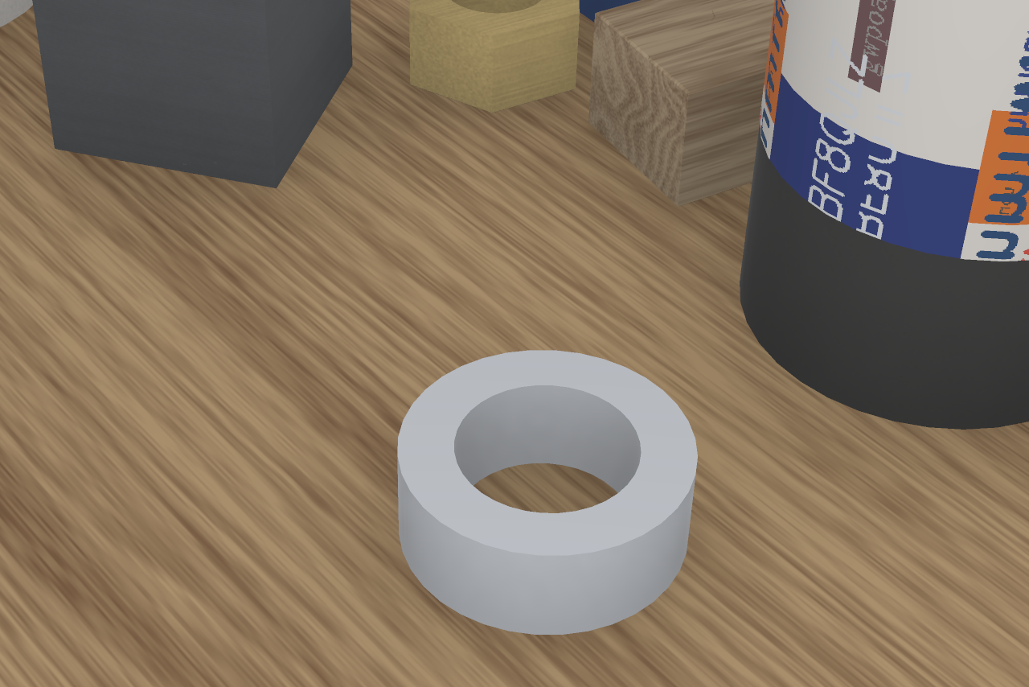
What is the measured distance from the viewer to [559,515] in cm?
32.3

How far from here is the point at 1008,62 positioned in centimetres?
31.8

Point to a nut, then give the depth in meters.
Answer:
(494, 50), 0.437 meters

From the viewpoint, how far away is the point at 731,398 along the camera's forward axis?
14.76 inches

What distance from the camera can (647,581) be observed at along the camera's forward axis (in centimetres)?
32.9

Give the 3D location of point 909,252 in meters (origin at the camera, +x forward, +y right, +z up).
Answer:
(0.347, 0.070, 0.016)

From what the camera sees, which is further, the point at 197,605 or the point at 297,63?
the point at 297,63

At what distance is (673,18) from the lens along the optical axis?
426mm

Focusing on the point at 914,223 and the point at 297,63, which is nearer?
the point at 914,223

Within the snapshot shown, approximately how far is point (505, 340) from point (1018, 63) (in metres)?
0.117

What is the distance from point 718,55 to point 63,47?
0.138m

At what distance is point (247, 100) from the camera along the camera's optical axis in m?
0.410

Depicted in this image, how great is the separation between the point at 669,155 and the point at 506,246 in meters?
0.041

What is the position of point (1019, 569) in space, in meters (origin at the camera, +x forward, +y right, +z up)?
(0.342, 0.088, -0.039)

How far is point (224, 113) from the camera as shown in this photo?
414 mm

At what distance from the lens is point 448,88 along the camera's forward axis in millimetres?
451

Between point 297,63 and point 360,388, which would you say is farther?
point 297,63

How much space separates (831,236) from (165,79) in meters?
0.147
